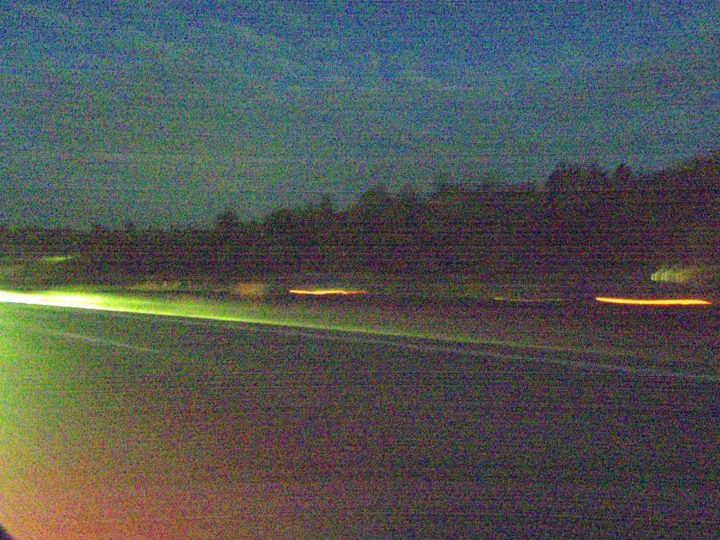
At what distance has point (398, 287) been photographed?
14.4m

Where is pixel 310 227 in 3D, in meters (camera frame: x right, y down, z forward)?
(-5.59, -4.75, 61.02)

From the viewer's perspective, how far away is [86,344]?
12.6 metres

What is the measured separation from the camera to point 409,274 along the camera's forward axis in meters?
46.2

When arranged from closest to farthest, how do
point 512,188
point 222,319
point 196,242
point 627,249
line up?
1. point 222,319
2. point 627,249
3. point 512,188
4. point 196,242

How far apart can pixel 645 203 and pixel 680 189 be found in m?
4.86

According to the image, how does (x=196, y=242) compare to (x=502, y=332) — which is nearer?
(x=502, y=332)

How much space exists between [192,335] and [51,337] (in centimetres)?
374

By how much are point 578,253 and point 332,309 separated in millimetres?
27990

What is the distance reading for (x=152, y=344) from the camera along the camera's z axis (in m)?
12.3

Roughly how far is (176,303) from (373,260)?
98.2ft

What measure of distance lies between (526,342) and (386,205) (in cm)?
5290

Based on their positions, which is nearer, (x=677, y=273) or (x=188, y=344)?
(x=188, y=344)

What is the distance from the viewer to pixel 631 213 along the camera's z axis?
3234 centimetres

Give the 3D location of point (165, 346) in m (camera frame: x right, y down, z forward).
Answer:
(-4.31, 1.64, 12.08)

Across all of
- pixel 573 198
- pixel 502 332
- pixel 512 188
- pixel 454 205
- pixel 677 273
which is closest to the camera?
pixel 502 332

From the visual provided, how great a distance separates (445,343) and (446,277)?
107ft

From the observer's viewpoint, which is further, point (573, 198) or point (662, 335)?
point (573, 198)

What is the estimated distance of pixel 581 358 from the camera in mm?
8631

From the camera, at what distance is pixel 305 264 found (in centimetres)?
5742

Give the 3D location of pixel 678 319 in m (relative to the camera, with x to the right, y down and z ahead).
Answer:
(5.26, 0.80, 8.24)

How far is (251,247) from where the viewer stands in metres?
65.7

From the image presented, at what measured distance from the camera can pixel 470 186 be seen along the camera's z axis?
202 ft
